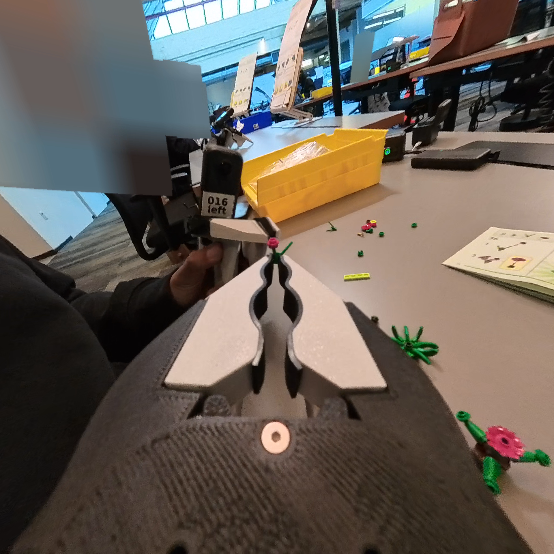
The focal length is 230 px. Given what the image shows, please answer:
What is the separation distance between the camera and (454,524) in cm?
3.9

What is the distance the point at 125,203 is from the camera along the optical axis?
967 millimetres

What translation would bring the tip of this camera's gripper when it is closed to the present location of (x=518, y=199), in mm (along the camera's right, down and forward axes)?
(358, -101, 192)

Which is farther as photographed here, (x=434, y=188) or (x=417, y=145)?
(x=417, y=145)

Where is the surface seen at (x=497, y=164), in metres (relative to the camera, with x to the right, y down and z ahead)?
(0.421, -0.215, 0.445)

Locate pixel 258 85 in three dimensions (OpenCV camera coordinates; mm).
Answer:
(-385, -3956, 4803)

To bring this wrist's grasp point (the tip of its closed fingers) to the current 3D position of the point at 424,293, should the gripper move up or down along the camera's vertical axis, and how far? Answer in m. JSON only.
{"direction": "down", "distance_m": 0.033}

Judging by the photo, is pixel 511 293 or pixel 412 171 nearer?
pixel 511 293

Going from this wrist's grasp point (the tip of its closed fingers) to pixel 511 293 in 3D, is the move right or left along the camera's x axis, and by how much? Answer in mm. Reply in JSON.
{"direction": "right", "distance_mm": 232}

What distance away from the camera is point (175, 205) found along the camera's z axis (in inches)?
50.61

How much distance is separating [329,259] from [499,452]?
264 mm

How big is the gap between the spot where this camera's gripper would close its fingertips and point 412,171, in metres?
0.535

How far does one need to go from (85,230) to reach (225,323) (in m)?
5.100

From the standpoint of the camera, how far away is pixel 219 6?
4.606 meters

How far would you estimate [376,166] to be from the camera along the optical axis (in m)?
0.497

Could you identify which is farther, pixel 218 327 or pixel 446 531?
pixel 218 327

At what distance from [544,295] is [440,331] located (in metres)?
0.098

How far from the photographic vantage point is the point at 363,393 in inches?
2.48

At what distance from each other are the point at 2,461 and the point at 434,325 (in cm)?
32.7

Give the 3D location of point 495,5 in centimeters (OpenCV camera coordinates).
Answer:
(140.0, -173.6, 148.7)

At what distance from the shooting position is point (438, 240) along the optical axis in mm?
320

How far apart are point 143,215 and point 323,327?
1295 mm

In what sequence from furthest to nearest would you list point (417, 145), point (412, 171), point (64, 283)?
point (417, 145) → point (412, 171) → point (64, 283)

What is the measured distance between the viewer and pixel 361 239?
372 millimetres

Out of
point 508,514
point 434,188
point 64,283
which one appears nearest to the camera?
point 508,514

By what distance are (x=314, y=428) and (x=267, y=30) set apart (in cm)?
713.5

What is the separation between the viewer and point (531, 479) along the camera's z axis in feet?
0.444
